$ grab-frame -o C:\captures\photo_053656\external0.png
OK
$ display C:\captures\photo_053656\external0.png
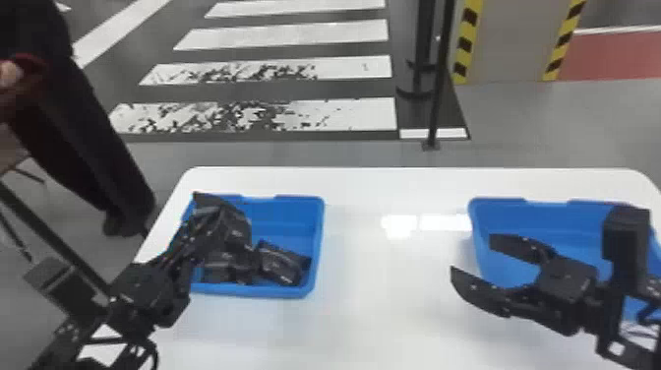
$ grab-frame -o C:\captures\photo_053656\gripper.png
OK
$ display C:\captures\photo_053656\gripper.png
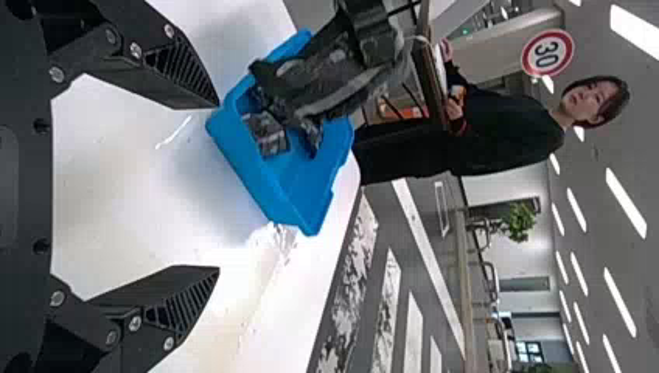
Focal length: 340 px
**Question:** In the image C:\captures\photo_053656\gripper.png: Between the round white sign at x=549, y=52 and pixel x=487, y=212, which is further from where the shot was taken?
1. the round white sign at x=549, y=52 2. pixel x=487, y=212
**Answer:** 2. pixel x=487, y=212

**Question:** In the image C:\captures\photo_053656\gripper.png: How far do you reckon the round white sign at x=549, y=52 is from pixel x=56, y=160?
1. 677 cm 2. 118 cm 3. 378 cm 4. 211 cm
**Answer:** 3. 378 cm

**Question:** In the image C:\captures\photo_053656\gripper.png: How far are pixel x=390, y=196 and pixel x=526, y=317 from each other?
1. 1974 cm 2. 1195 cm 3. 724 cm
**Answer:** 3. 724 cm

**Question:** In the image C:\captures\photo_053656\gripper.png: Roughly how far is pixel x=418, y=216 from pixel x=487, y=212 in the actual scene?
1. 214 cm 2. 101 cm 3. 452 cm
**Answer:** 3. 452 cm

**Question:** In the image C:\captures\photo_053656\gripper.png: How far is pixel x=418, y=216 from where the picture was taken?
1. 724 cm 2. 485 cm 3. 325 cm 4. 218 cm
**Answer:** 2. 485 cm

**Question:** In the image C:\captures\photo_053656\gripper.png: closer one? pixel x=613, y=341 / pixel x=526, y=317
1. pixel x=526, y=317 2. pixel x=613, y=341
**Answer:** 2. pixel x=613, y=341

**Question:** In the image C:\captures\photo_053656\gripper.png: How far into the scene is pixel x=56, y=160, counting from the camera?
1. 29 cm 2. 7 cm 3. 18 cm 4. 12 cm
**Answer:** 1. 29 cm

